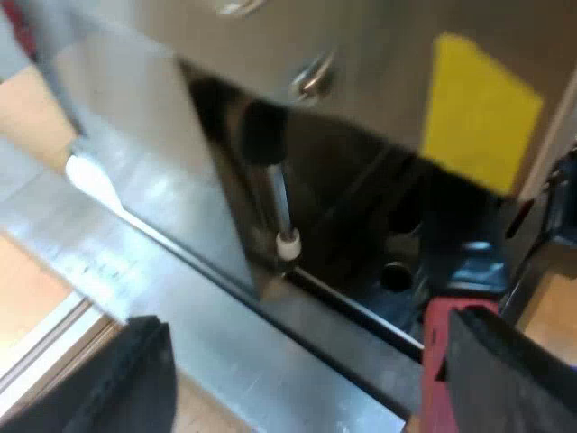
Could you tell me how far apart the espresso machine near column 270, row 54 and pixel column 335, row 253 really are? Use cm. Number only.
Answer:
18.5
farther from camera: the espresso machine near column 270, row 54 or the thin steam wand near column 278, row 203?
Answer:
thin steam wand
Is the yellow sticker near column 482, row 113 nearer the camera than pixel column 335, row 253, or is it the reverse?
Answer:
yellow sticker near column 482, row 113
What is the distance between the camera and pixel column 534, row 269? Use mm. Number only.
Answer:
320
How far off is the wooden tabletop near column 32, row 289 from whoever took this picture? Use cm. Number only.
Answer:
37.3
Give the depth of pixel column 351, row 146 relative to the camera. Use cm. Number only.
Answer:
33.1
